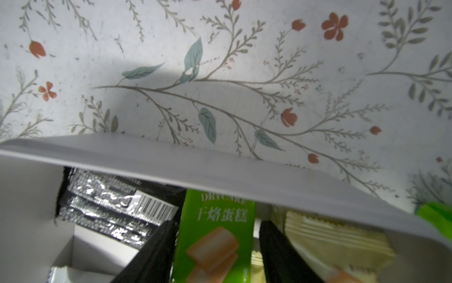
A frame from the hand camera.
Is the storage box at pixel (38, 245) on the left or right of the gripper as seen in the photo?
left

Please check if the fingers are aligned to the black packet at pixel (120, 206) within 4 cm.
No.

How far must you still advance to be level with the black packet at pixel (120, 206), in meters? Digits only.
0.012

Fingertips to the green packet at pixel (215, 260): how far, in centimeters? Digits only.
1.9

